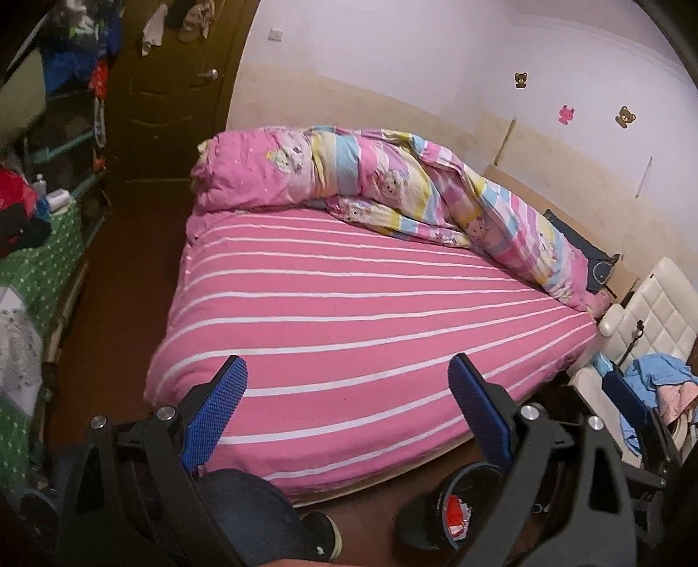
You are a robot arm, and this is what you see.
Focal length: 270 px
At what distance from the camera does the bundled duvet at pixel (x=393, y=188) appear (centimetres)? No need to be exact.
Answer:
80 cm.
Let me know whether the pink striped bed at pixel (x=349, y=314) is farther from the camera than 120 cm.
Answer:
nope
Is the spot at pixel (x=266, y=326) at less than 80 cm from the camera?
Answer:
yep
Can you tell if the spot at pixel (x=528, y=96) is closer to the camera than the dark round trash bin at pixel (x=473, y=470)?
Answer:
nope
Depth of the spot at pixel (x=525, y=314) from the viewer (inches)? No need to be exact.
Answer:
29 in from the camera.
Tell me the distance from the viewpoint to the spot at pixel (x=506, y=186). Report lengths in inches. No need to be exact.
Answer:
Estimated at 72 in.
